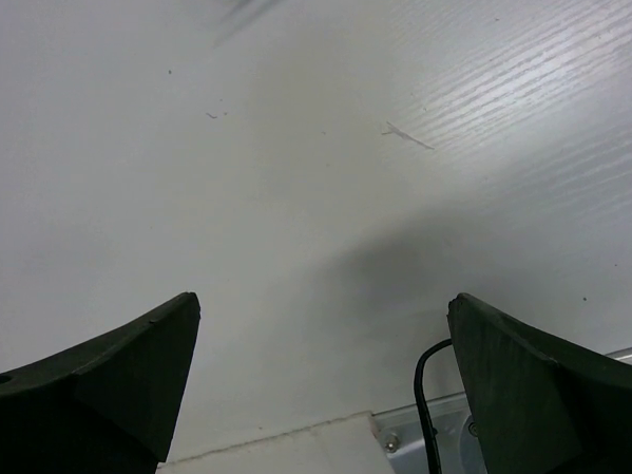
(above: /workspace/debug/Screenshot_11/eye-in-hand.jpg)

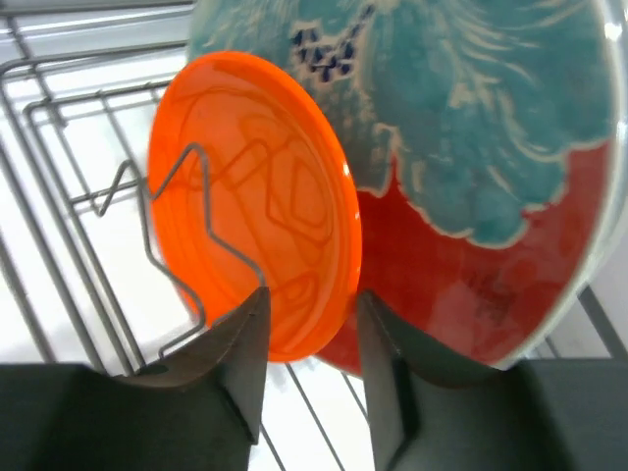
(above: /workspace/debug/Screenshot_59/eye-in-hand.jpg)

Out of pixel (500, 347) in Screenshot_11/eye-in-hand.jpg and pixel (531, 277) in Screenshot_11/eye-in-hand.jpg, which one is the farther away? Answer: pixel (531, 277) in Screenshot_11/eye-in-hand.jpg
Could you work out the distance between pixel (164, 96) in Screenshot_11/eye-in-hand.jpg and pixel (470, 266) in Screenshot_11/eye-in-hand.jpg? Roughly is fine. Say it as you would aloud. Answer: twenty-five centimetres
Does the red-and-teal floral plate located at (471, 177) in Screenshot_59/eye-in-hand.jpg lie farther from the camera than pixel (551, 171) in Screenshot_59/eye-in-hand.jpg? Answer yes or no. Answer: yes
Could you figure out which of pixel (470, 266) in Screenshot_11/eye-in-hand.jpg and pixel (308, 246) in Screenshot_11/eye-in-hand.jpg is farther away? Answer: pixel (308, 246) in Screenshot_11/eye-in-hand.jpg
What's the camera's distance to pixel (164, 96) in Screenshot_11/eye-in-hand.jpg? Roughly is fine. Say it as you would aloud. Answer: thirty-one centimetres
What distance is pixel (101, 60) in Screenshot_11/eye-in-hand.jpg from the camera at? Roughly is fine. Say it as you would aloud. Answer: thirty-three centimetres
